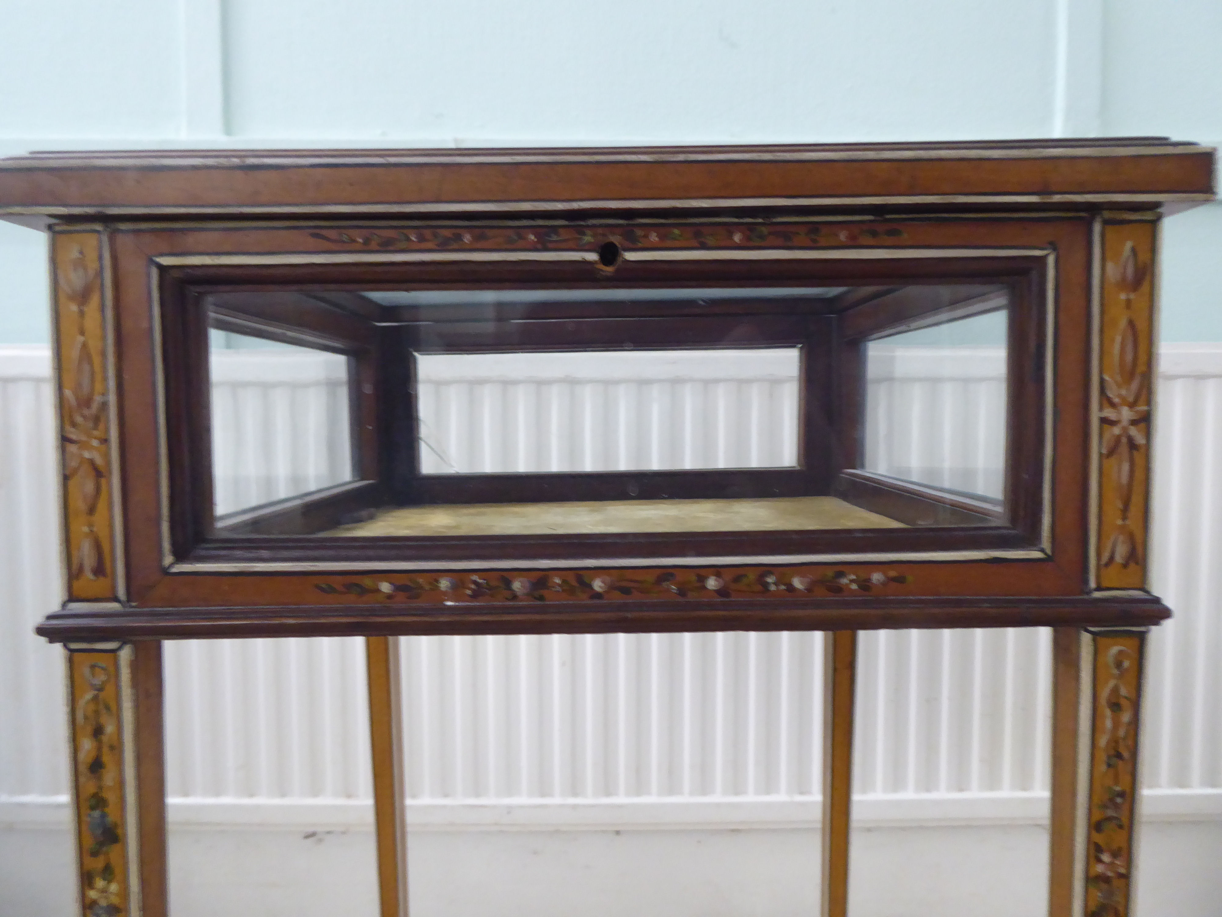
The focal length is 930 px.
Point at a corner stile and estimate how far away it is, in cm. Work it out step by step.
Position in the image: (85, 414)
Edges: (81, 230), (96, 601)
Span in the image = sqrt((96 - 81)**2 + (601 - 230)**2) = 371 px
Physical span ~ 16.9 cm
Distance = focal length * physical span / span in the image = 930 * 16.9 / 371 = 42.4 cm
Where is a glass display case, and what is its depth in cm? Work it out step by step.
Position in the image: (610, 411)
Edges: (201, 429), (1038, 399)
Span in the image = sqrt((1038 - 201)**2 + (429 - 399)**2) = 838 px
Physical span ~ 43.1 cm
Distance = focal length * physical span / span in the image = 930 * 43.1 / 838 = 47.8 cm
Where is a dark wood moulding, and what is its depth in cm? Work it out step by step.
Position in the image: (594, 621)
Edges: (38, 630), (1167, 613)
Span in the image = sqrt((1167 - 38)**2 + (630 - 613)**2) = 1129 px
Physical span ~ 52.5 cm
Distance = focal length * physical span / span in the image = 930 * 52.5 / 1129 = 43.2 cm
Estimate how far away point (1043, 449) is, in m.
0.43
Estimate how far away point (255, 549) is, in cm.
43.6
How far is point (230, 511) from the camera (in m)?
0.45
